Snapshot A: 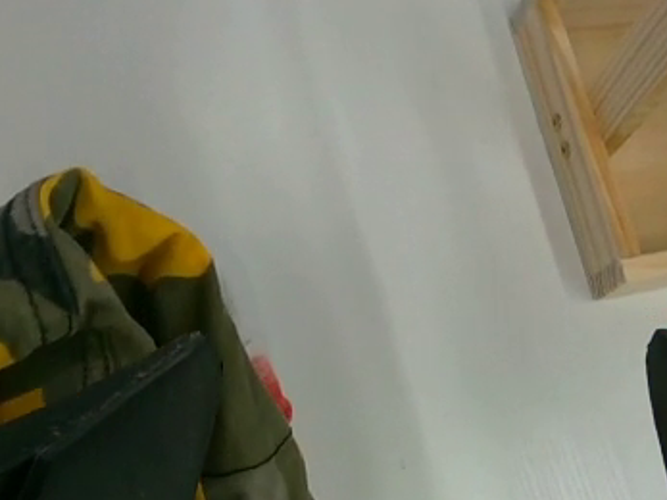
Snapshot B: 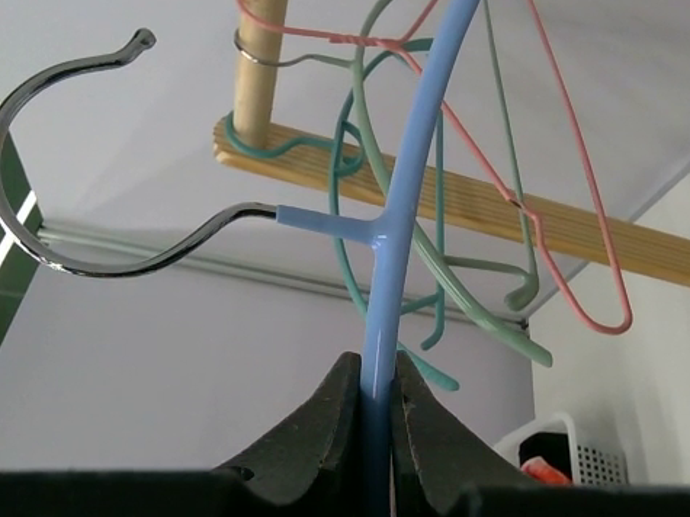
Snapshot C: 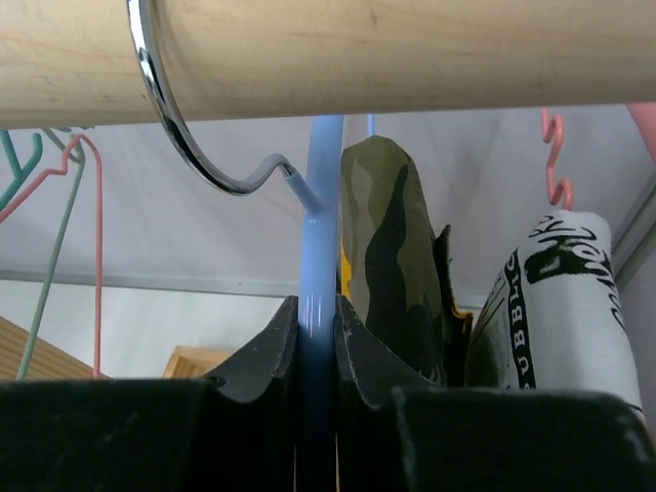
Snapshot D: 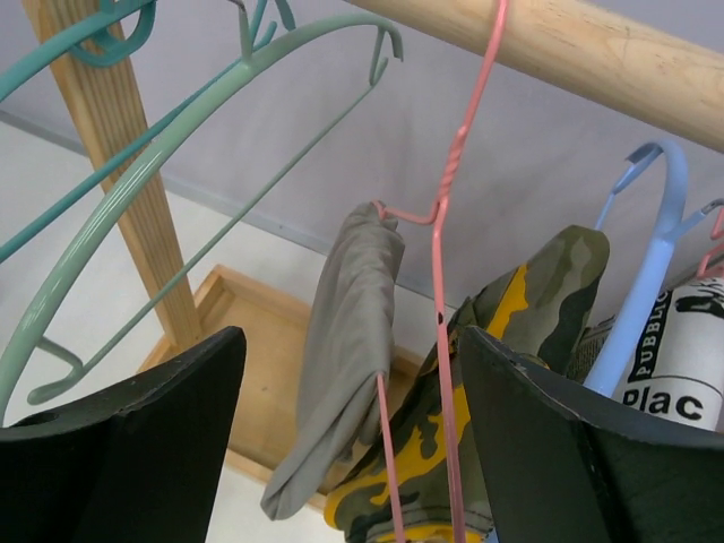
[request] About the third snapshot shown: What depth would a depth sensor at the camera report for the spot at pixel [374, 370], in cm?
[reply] 8.5
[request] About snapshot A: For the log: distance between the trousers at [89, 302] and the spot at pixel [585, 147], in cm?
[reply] 40.0
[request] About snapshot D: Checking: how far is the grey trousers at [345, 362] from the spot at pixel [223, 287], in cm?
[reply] 40.2
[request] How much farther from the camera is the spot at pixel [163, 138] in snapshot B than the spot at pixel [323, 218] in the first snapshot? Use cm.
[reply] 33.4
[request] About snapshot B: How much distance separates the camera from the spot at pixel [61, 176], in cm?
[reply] 96.1
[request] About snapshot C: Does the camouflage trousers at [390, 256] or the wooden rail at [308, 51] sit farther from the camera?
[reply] camouflage trousers
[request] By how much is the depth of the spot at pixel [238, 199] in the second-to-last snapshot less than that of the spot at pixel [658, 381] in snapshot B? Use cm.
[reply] 16.6
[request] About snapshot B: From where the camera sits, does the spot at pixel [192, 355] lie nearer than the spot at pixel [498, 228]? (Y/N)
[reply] N
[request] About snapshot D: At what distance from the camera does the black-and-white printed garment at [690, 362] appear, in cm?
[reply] 28.3
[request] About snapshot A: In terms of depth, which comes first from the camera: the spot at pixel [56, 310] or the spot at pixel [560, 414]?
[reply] spot at pixel [56, 310]
